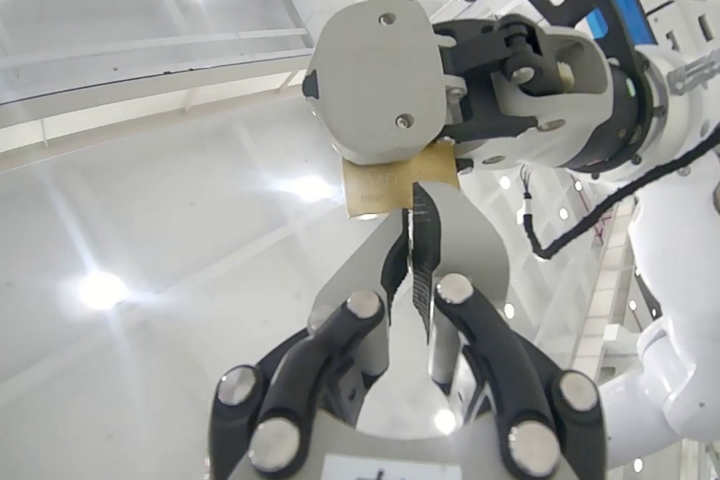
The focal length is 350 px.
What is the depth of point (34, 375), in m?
2.342
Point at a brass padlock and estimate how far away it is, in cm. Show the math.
Position in the image: (397, 186)
Opposite edges: (344, 190), (456, 169)
Size in the image = √((456 - 344)² + (190 - 169)²) = 114 px
Real size ≈ 4.2 cm
Distance from the camera = focal length · real size / size in the image = 350 · 4.2 / 114 = 12.9 cm
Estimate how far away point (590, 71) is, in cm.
13.6
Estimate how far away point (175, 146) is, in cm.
332.2
